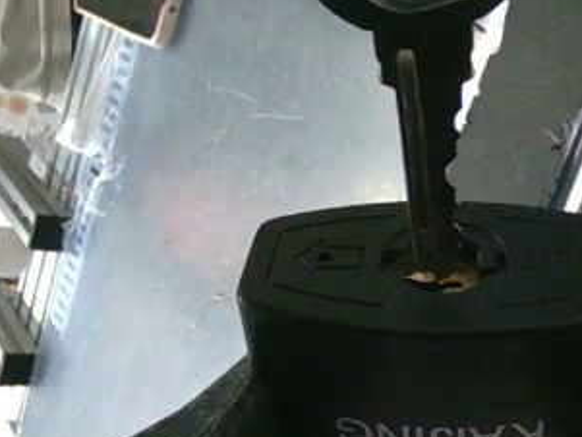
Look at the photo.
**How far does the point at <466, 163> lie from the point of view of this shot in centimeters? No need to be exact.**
The depth is 34cm.

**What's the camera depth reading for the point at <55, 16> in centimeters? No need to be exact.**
Around 97cm.

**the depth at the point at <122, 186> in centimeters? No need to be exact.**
I'd estimate 62cm.

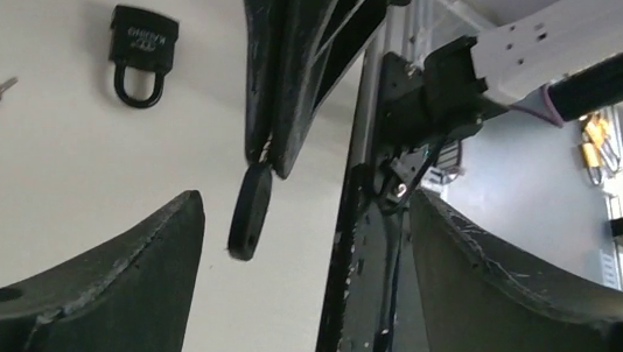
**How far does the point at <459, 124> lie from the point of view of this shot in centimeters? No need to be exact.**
The depth is 50cm.

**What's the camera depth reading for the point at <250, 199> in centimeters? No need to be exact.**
Around 14cm.

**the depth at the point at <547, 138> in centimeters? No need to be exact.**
I'd estimate 79cm.

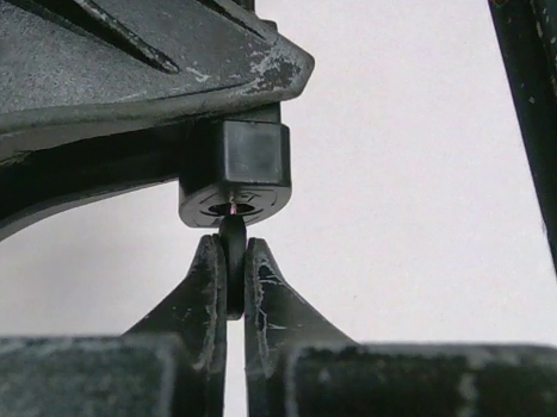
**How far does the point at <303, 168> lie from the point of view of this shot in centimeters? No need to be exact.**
The depth is 32cm.

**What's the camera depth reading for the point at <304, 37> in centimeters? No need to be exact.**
Around 31cm.

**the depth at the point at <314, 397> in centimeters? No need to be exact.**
I'd estimate 3cm.

